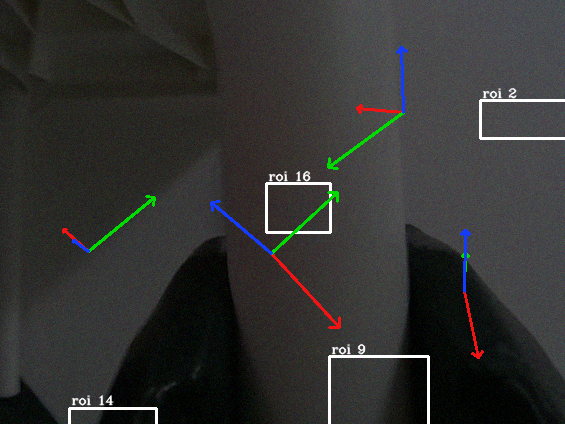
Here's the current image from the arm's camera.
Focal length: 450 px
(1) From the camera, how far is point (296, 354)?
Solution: 6.1 cm
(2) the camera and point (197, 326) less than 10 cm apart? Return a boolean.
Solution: true
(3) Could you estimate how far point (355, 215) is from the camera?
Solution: 6.1 cm
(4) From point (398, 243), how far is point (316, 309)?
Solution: 1.6 cm
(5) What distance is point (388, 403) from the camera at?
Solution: 6.3 cm
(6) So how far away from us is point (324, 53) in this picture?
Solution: 6.1 cm
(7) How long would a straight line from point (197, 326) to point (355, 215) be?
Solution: 2.6 cm
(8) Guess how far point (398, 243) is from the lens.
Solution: 6.6 cm
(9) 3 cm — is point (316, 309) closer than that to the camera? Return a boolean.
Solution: false
